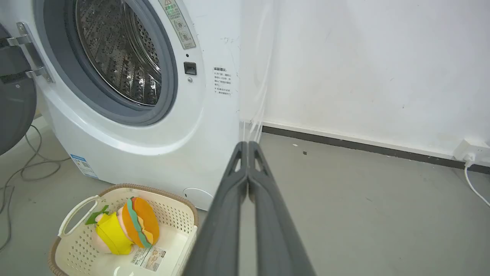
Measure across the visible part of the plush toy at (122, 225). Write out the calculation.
True size ~ 12.5 cm
Edges: (118, 210), (130, 252)
Size in the image = sqrt((130 - 118)**2 + (252 - 210)**2) = 44 px
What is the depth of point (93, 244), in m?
0.49
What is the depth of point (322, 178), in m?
0.78
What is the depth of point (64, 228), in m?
0.42
